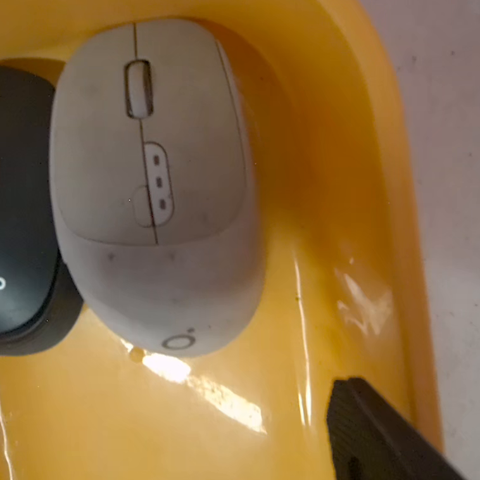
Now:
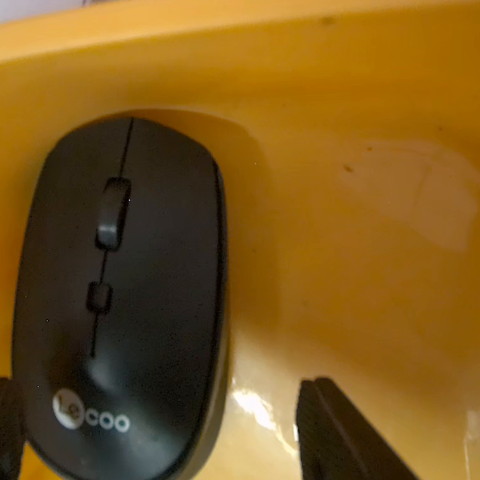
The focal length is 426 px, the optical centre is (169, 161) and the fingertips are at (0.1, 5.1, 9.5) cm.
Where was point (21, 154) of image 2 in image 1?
out of view
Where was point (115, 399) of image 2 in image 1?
out of view
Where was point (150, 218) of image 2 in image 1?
[6, 130]
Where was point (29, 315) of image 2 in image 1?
out of view
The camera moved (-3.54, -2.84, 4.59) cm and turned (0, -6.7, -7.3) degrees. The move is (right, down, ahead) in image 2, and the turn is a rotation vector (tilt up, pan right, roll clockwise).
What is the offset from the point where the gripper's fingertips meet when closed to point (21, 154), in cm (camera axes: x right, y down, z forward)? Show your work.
Same point in image 1: out of view, so can't triangulate
Depth ~ 11.9 cm
Right of the camera = (x - centre x) * depth / focal length = (21 - 169) * 11.9 / 426 = -4.1 cm
Down from the camera = (y - centre y) * depth / focal length = (154 - 161) * 11.9 / 426 = -0.2 cm
Offset = (right, down, depth) - fingertips = (-4.1, -0.2, 11.9) - (0.1, 5.1, 9.5) = (-4.2, -5.3, 2.4) cm
Would the fingertips close on that exact spot? no
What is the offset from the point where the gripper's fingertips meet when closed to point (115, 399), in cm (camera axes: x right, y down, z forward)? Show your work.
Same point in image 1: out of view, so can't triangulate
Depth ~ 10.5 cm
Right of the camera ~ -1.3 cm
Down from the camera ~ 5.5 cm
Offset = (right, down, depth) - fingertips = (-1.3, 5.5, 10.5) - (0.1, 5.1, 9.5) = (-1.4, 0.4, 1.0) cm
Would the fingertips close on that exact spot? maybe
